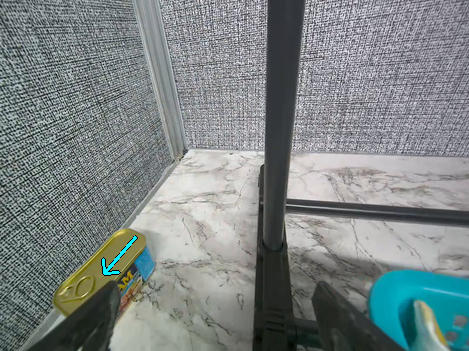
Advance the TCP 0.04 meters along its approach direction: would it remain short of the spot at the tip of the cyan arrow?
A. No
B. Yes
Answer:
B.
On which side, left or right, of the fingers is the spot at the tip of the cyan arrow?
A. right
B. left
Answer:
B.
